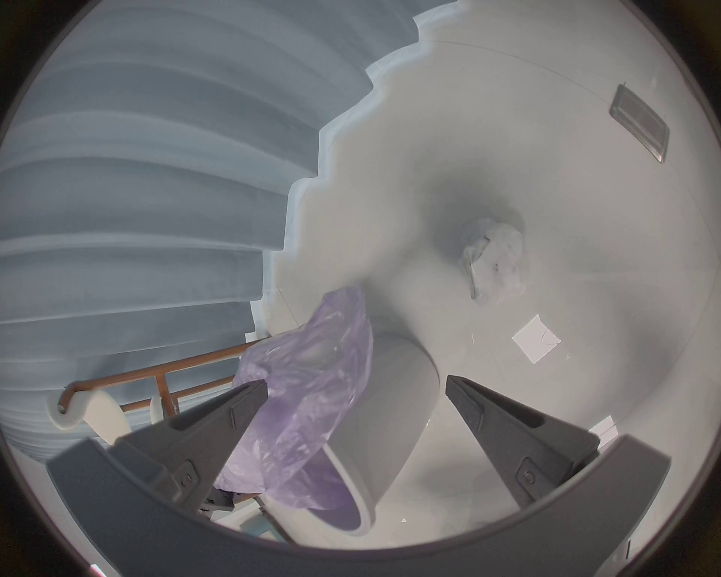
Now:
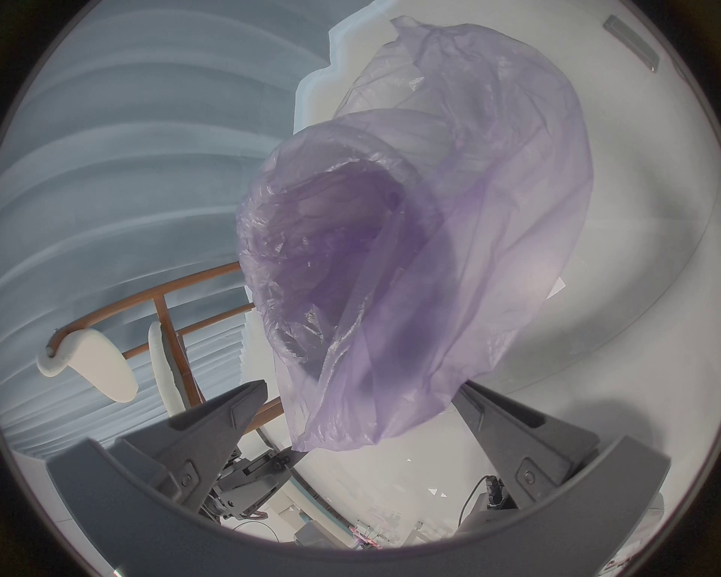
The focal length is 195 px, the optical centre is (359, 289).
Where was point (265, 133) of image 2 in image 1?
[256, 241]
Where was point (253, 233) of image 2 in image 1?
hidden
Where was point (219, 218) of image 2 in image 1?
[216, 303]
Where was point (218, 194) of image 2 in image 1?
[215, 289]
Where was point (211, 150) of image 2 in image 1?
[208, 249]
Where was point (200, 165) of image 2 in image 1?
[198, 262]
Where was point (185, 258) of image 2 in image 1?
[184, 337]
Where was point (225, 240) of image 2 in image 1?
[221, 323]
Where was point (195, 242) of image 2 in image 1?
[193, 324]
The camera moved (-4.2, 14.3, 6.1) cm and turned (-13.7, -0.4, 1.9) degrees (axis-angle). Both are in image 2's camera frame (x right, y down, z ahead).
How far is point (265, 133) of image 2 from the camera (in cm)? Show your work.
Match in image 1: (256, 241)
Lens distortion: too large to triangulate
Estimated depth ≈ 33.8 cm
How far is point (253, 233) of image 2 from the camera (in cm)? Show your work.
Match in image 1: hidden, so can't triangulate
Estimated depth ≈ 16.1 cm
